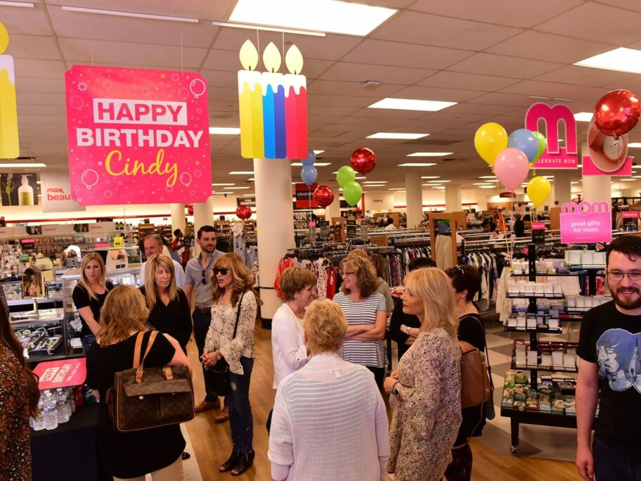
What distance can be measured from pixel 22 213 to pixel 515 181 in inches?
952

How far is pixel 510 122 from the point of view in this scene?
27.0ft

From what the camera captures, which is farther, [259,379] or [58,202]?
[58,202]

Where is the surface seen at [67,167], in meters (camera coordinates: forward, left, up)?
(11.93, 6.30, 1.83)

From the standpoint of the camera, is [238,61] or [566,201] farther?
[566,201]

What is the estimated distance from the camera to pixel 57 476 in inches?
104

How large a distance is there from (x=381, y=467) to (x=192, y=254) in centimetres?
1212

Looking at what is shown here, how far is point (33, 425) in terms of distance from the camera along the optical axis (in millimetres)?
2640

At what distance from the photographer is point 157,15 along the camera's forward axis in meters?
3.39

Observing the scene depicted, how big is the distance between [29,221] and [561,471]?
25207mm

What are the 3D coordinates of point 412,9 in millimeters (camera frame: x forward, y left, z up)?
(3432, -674, 1682)

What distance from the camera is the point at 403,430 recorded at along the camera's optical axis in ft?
7.10

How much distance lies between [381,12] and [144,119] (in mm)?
1875

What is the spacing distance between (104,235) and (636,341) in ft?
34.7

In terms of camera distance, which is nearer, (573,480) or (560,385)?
(573,480)

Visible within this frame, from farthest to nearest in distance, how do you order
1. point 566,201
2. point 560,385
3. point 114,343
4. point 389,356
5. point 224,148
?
1. point 566,201
2. point 224,148
3. point 389,356
4. point 560,385
5. point 114,343

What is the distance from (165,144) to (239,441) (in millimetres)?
2212

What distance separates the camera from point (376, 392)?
181cm

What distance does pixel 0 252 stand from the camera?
8.55m

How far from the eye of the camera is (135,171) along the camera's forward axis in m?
2.90

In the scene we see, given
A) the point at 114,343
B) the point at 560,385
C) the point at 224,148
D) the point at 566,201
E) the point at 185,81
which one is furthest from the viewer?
the point at 566,201

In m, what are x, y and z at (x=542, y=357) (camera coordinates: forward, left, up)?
(3.77, -1.79, -0.94)

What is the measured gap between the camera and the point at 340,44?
4083 millimetres
